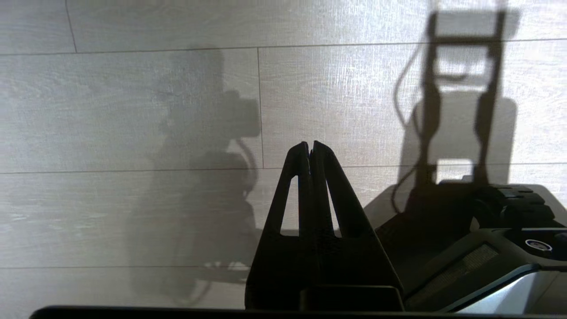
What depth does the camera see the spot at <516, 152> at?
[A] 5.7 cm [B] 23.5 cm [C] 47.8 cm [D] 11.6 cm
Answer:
[C]
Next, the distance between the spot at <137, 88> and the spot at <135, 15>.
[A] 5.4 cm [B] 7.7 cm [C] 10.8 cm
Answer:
[C]
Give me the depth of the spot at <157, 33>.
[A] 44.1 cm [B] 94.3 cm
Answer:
[A]
